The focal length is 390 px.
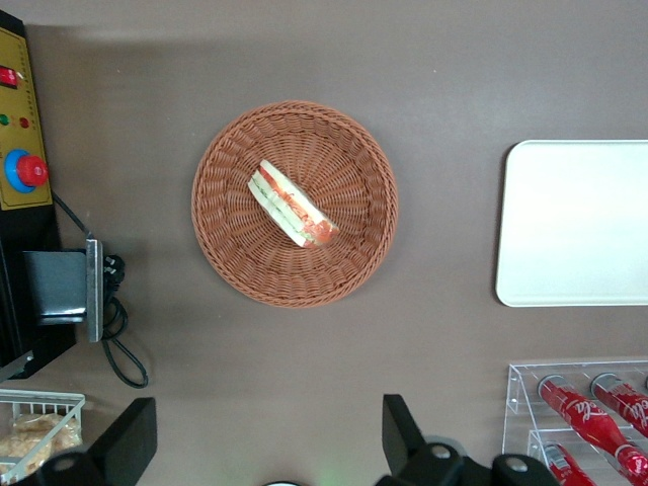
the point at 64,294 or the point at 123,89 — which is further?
the point at 123,89

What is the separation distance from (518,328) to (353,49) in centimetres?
51.4

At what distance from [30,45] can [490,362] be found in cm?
85.2

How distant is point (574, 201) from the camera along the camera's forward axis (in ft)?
2.01

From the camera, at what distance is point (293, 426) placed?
66.9 cm

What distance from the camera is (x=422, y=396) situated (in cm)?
66.6

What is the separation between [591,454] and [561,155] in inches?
20.68

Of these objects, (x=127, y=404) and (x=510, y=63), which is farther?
(x=127, y=404)

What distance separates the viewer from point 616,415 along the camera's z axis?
658 mm

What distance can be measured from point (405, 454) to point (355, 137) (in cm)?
48.3

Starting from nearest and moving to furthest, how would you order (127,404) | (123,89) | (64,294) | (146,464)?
(146,464) < (64,294) < (123,89) < (127,404)

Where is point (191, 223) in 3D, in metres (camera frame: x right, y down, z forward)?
(-0.208, -0.039, 0.605)

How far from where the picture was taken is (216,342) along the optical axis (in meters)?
0.64

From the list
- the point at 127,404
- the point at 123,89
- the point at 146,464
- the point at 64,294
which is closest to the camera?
the point at 146,464

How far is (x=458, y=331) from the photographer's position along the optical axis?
648 mm

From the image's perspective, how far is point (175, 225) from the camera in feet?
1.99

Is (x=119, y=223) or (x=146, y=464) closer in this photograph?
(x=146, y=464)

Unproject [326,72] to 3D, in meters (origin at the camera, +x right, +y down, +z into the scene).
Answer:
(0.000, -0.258, 0.574)

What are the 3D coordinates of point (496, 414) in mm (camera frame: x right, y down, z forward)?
(294, 288, 676)

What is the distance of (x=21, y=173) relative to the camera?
1.680ft

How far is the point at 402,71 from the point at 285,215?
27.4cm

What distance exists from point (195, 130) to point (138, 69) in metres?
0.12

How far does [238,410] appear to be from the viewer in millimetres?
661
